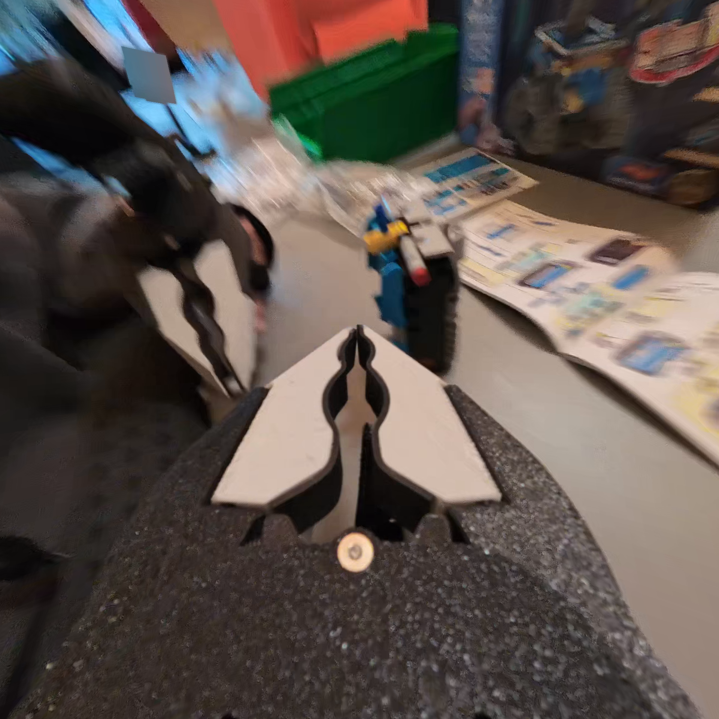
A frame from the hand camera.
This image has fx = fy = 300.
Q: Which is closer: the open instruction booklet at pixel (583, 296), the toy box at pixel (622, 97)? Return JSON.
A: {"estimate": "open instruction booklet"}
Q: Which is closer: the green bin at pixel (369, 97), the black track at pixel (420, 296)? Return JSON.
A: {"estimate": "black track"}
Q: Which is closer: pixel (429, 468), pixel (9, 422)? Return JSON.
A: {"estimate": "pixel (429, 468)"}
